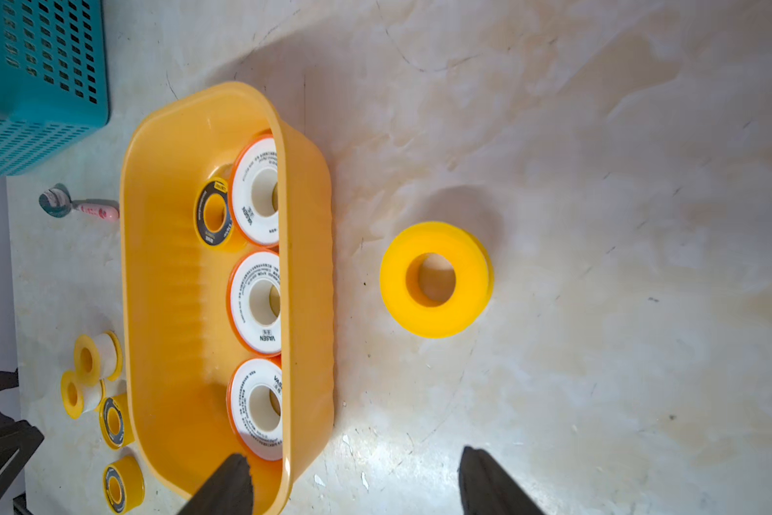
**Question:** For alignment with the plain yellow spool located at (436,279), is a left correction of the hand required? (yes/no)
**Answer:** No.

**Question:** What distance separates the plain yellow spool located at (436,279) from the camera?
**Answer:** 19.9 centimeters.

